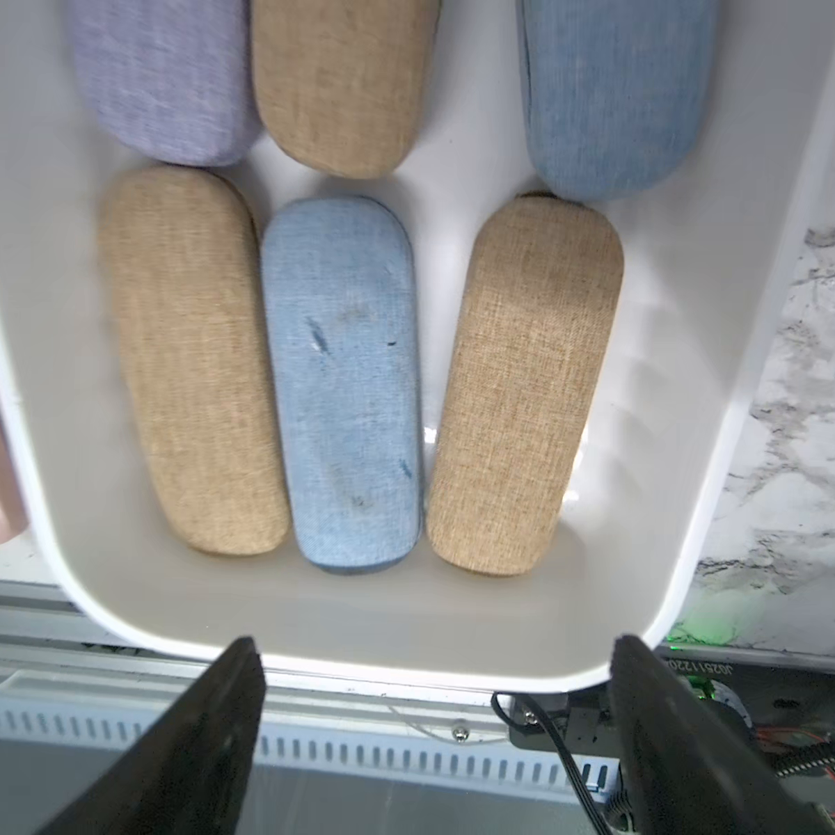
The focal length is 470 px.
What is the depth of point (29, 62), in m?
0.147
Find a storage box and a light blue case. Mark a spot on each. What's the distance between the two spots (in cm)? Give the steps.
Storage box: at (433, 624), depth ≈ 20.7 cm
Light blue case: at (339, 291), depth ≈ 18.4 cm
Gap across the image ≈ 13.7 cm
Depth gap = 20.7 − 18.4 = 2.3 cm
Distance = √(gap across the image² + depth gap²) = √(13.7² + 2.3²) = 13.9 cm
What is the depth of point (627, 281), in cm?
20.4
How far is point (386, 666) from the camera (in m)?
0.193
